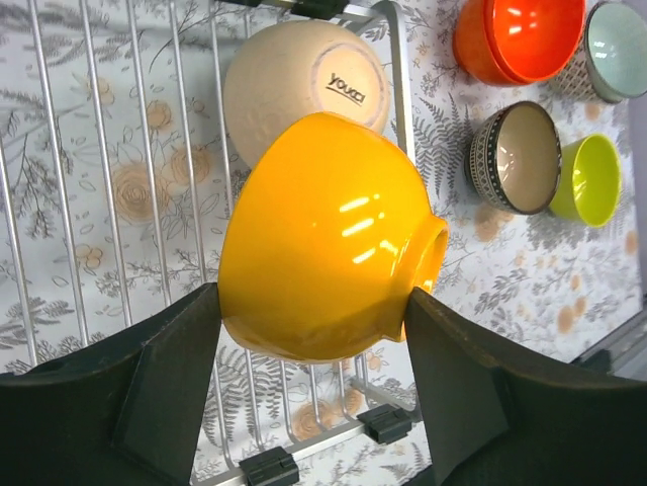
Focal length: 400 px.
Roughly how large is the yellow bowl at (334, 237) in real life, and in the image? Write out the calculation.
True size ~ 8.9 cm
Opposite edges: (286, 358), (381, 137)
Size in pixels = sqrt((381 - 286)**2 + (358 - 137)**2) = 241 px
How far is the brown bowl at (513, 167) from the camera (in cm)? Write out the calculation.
True size ~ 11.0 cm
Opposite edges: (502, 208), (532, 102)
Size in pixels = sqrt((532 - 502)**2 + (208 - 102)**2) = 110 px
Depth = focal length * true size / size in pixels = 400 * 11.0 / 110 = 40.0 cm
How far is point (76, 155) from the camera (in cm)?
24.9
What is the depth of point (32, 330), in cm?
24.0
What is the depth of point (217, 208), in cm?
29.6
